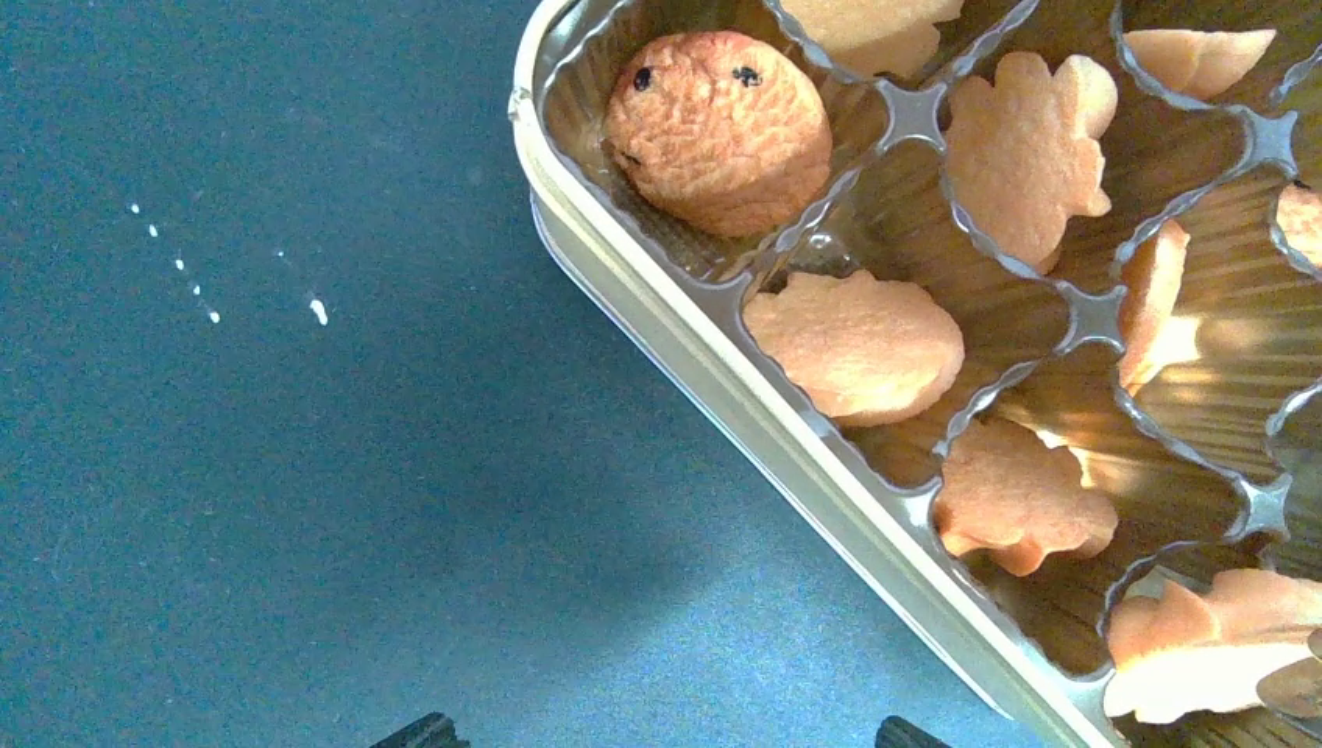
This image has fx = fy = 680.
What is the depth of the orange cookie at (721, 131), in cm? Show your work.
Actual size ≈ 3.5 cm
Endpoints: (678, 218), (765, 43)
Apparent size = √((765 − 678)² + (218 − 43)²) = 195 px
Depth = focal length × actual size ÷ apparent size = 680 × 3.5 ÷ 195 = 12.2 cm
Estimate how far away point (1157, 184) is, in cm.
11.8
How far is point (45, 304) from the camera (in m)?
0.134
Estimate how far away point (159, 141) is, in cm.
13.7
